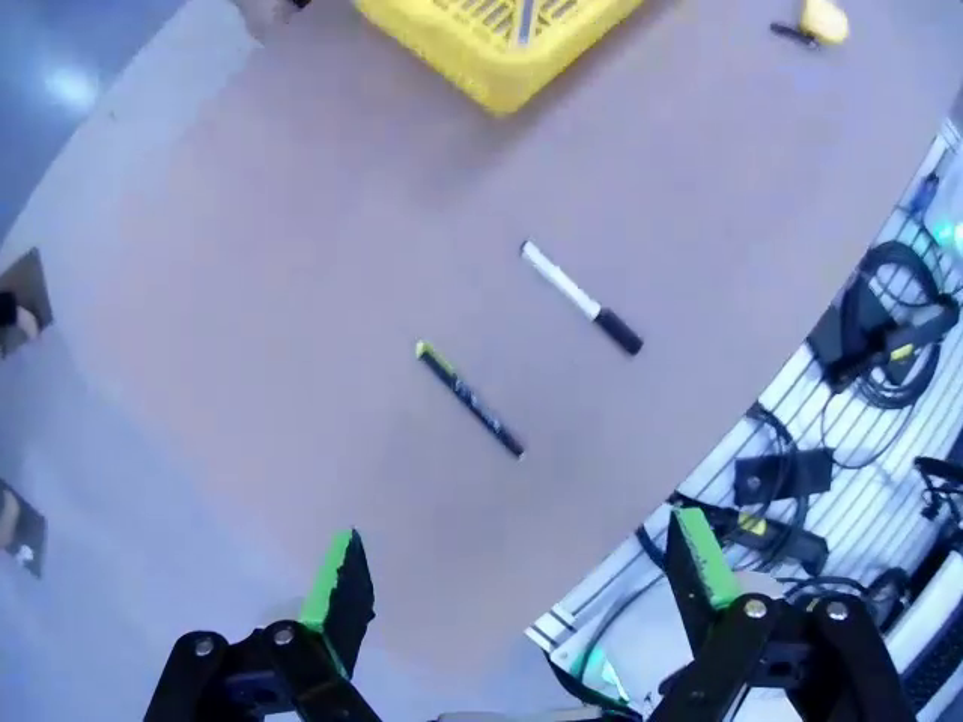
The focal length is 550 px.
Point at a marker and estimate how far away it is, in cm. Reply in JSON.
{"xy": [604, 316], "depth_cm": 46.3}
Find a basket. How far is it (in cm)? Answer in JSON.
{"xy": [473, 41], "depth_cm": 27.0}
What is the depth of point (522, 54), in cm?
27.0
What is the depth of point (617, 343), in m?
0.47
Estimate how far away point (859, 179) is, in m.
0.46
